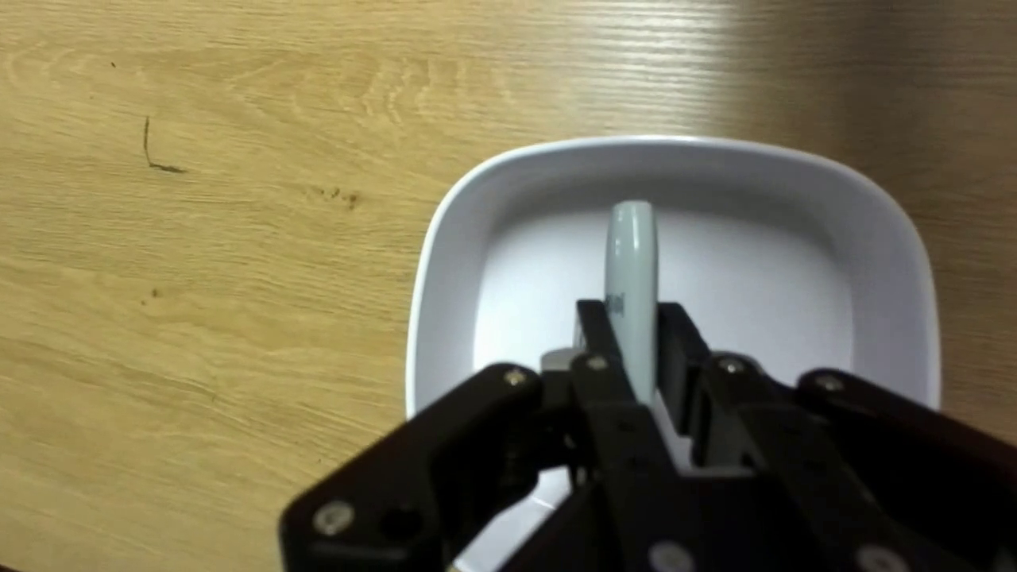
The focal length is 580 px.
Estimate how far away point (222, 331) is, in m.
0.322
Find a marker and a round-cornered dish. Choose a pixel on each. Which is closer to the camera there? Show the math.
Marker: pixel (632, 246), depth ≈ 16.7 cm
Round-cornered dish: pixel (755, 278), depth ≈ 24.5 cm
Compare the depths: 16.7 < 24.5
Closer: marker
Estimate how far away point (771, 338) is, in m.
0.245
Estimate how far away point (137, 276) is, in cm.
33.4
